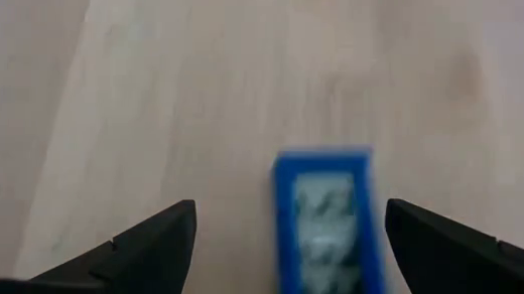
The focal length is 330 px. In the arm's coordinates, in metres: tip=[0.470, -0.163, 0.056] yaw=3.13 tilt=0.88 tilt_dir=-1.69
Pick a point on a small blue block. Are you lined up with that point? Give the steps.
Small blue block: at (330, 238)
Spot straight below the gripper: (282, 222)
Error right in the image ≈ 0.017 m
Error up in the image ≈ -0.006 m
Image right, in the arm's axes = (cos(yaw), sin(yaw)) = (cos(3.13), sin(3.13)) = (-1.000, 0.012)
Image up, in the arm's axes = (-sin(yaw), cos(yaw)) = (-0.012, -1.000)
Move = error right × image right + error up × image up = 0.017 × (-1.000, 0.012) + (-0.006) × (-0.012, -1.000) = (-0.017, 0.006) m
Target = tip + move = (0.470, -0.163) + (-0.017, 0.006) = (0.453, -0.157) m
Length of the move = √((-0.017)² + 0.006²) = 0.018 m
Lined up (within 0.02 m)? 0.018 < 0.02, so yes
